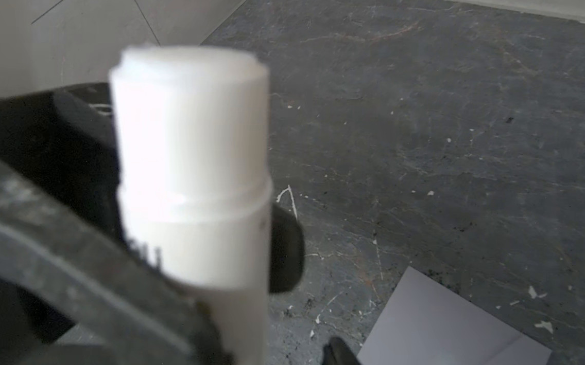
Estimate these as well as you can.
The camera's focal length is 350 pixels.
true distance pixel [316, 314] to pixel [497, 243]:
18 cm
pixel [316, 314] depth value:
35 cm
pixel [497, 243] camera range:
35 cm
